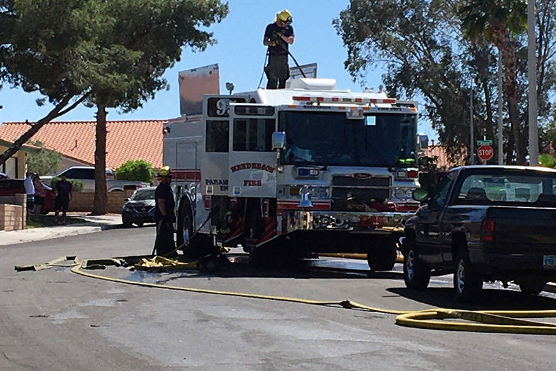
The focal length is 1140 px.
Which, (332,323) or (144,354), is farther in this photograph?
(332,323)

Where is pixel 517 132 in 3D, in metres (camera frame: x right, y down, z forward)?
(9.88, -2.20, 47.18)

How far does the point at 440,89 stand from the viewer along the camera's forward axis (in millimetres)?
62153

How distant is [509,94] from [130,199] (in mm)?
16995

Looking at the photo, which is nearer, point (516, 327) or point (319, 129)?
point (516, 327)

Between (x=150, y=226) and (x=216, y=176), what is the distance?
2426 centimetres

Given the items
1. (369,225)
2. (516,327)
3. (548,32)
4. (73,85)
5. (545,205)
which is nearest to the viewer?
(516,327)

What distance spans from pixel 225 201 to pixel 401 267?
433 cm

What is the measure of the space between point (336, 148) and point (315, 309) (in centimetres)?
586

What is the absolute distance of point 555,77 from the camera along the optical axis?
202ft

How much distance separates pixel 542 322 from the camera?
1261 cm

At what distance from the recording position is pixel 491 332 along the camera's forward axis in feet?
39.4

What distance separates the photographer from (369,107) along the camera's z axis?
1951 centimetres

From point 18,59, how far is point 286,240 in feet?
67.3

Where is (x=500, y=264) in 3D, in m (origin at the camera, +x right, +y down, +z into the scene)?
(2.72, 0.97, 14.07)

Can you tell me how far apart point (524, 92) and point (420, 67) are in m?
5.76

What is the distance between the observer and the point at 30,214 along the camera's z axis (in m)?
44.7

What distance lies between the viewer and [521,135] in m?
64.0

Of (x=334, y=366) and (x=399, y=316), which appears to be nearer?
(x=334, y=366)

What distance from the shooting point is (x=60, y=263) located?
21293 millimetres

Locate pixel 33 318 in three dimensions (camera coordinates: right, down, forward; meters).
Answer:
(-2.72, 1.48, 12.66)

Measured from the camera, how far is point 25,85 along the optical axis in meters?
39.7

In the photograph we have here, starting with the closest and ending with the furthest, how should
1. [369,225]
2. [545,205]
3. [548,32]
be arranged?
[545,205] < [369,225] < [548,32]
